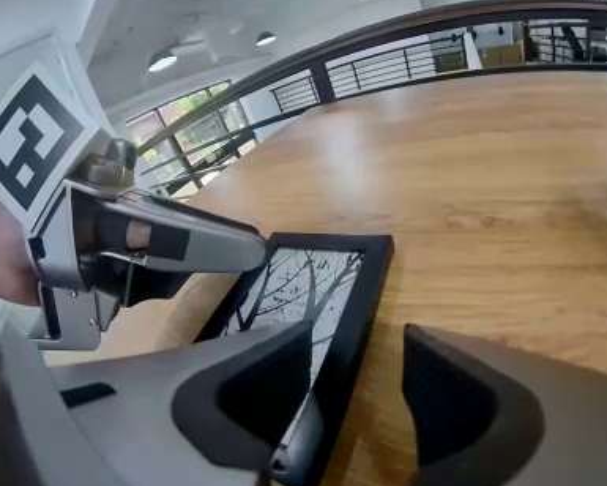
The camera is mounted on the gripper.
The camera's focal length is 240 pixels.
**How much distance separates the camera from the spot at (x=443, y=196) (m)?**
0.181 metres.

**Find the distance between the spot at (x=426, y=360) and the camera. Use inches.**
2.9 inches.

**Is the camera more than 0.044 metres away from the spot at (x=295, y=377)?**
Yep.

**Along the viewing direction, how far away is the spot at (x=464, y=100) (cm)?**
33.6 centimetres.

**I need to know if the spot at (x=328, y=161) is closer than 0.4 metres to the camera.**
Yep.

